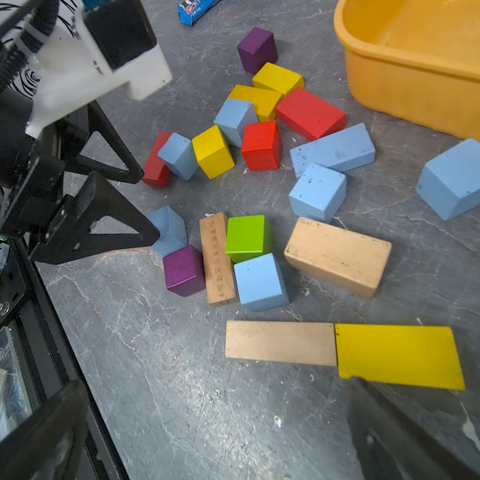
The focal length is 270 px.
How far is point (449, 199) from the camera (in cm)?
16.6
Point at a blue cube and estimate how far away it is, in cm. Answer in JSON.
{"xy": [166, 221], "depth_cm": 24.5}
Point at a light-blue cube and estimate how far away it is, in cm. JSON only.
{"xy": [462, 177], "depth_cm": 16.1}
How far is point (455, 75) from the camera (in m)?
0.154
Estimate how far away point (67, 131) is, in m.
0.177
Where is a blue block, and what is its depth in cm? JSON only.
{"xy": [345, 151], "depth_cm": 21.4}
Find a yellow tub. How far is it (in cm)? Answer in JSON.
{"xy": [441, 69], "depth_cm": 15.4}
